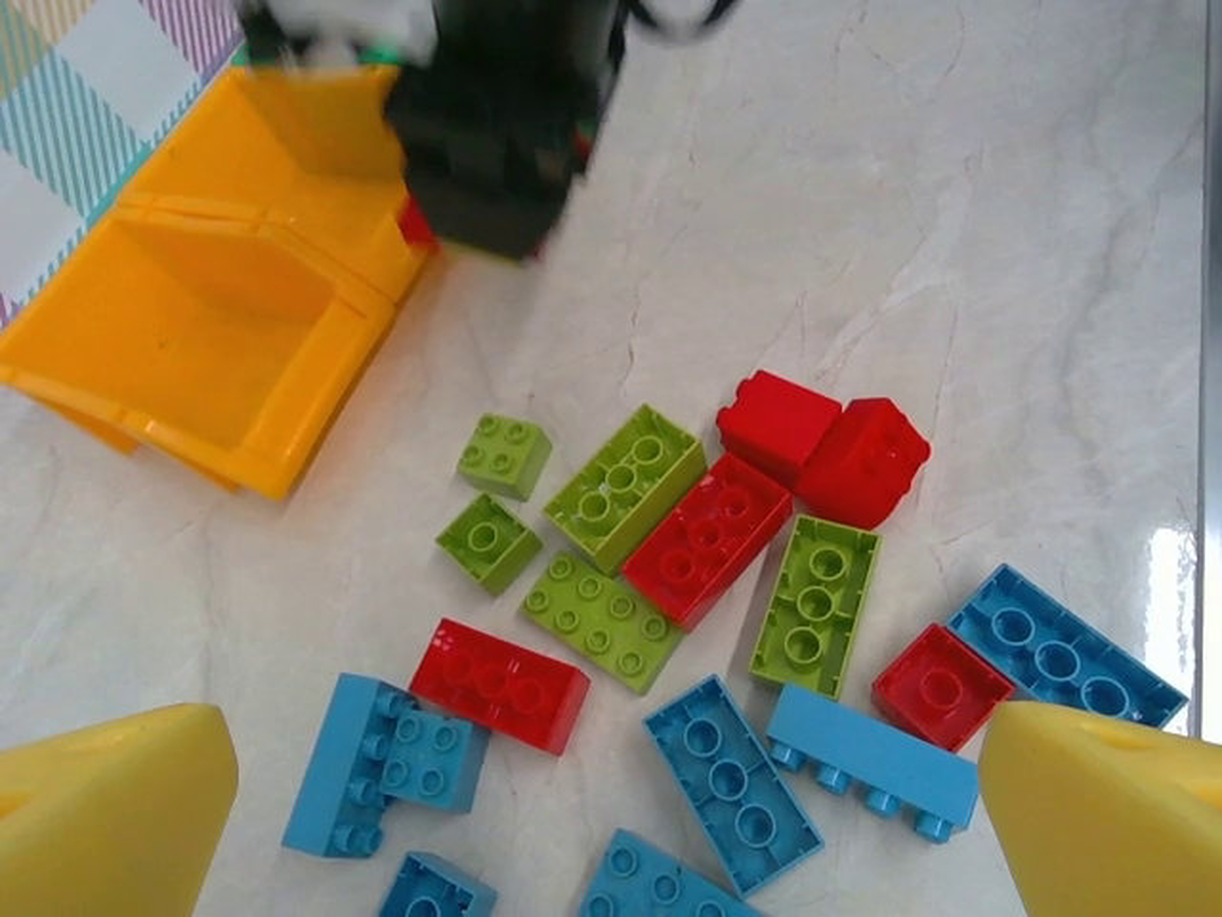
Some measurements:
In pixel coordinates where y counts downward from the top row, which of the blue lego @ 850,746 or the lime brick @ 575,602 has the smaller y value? the lime brick
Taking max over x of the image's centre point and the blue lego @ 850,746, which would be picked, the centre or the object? the object
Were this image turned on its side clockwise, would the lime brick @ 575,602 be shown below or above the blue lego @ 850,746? above
